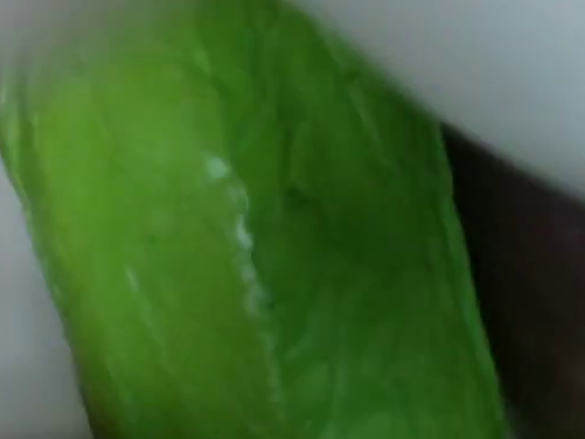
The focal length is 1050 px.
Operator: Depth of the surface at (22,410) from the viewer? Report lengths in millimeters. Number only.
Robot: 151
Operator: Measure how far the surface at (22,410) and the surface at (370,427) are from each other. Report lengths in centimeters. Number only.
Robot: 7.1
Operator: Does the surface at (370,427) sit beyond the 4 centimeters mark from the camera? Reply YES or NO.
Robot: YES
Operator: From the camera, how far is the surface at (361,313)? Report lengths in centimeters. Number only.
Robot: 9.8
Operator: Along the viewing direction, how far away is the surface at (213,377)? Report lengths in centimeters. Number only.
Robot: 9.7
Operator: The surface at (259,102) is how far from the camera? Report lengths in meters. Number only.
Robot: 0.096
